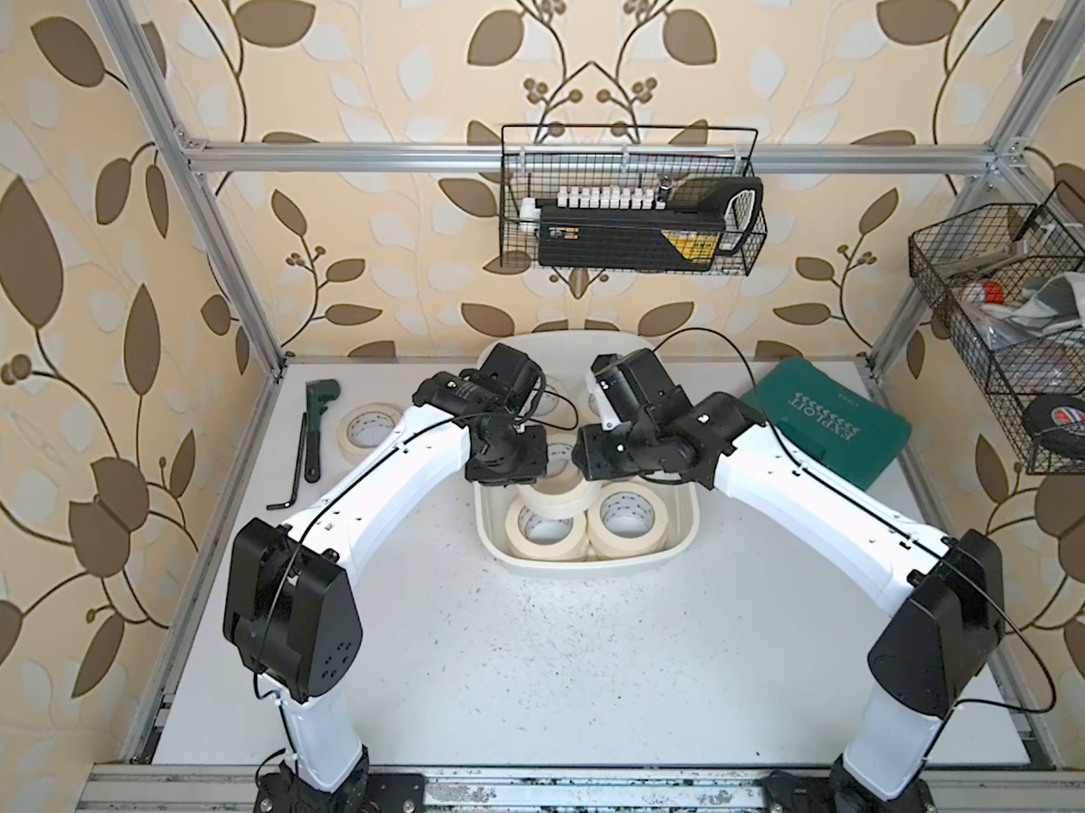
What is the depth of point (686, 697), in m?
0.845
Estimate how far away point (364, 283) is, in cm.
113.0
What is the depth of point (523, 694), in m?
0.844
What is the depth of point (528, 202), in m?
0.853
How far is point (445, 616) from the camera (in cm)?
91.5
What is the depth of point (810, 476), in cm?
53.0
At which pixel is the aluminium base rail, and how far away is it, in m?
(150, 803), 0.769 m
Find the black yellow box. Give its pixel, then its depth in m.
(693, 228), 0.855 m
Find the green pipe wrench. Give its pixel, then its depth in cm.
(320, 391), 116.8 cm
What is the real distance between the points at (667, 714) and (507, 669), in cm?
22.0
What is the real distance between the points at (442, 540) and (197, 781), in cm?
42.7
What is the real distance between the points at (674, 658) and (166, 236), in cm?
95.0
